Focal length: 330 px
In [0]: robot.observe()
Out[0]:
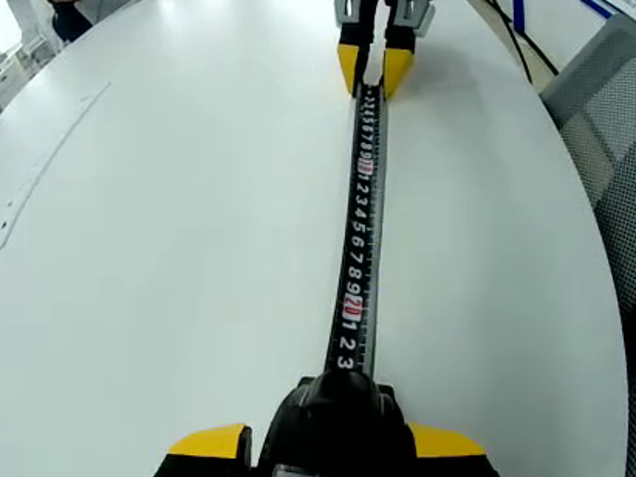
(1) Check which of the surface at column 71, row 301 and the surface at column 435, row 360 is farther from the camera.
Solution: surface at column 71, row 301
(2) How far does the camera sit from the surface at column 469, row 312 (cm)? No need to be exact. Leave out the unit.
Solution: 17
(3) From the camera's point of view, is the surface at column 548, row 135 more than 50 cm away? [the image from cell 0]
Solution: No.
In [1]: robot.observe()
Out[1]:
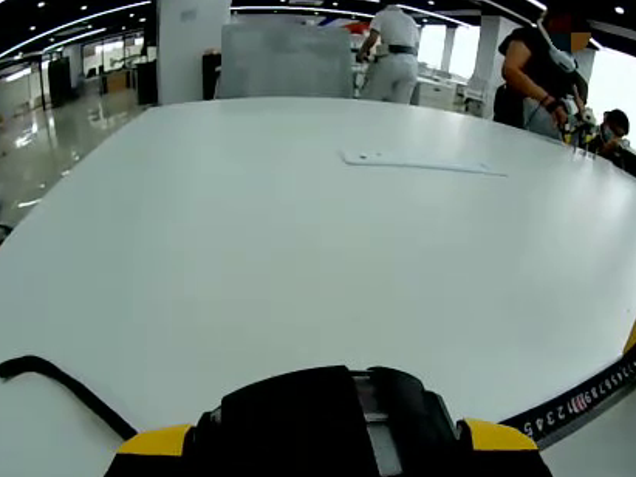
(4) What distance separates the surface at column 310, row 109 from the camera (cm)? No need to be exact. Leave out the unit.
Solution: 81
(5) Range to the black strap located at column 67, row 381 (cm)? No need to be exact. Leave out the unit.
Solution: 13
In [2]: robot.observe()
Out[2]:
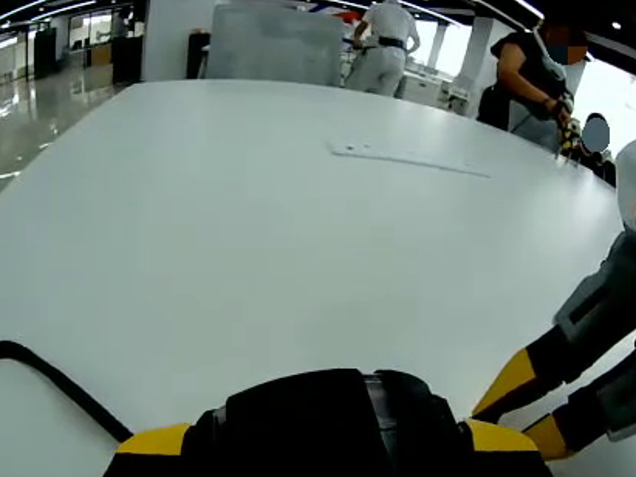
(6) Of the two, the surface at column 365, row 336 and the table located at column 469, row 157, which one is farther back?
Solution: table located at column 469, row 157
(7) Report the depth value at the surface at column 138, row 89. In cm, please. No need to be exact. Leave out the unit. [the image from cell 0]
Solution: 37
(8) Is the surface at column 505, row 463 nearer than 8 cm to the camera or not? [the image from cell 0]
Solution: No.
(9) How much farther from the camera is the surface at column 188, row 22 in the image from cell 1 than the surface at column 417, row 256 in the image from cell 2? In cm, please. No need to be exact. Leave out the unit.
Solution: 341
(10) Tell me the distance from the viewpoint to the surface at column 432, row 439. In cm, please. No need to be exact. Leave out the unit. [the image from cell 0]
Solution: 9
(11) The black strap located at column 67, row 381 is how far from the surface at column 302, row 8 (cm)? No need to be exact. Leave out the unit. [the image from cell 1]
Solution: 708
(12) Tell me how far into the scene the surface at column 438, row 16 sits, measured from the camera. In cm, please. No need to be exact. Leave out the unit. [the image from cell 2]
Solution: 512
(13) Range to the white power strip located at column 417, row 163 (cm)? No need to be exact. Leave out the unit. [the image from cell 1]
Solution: 50
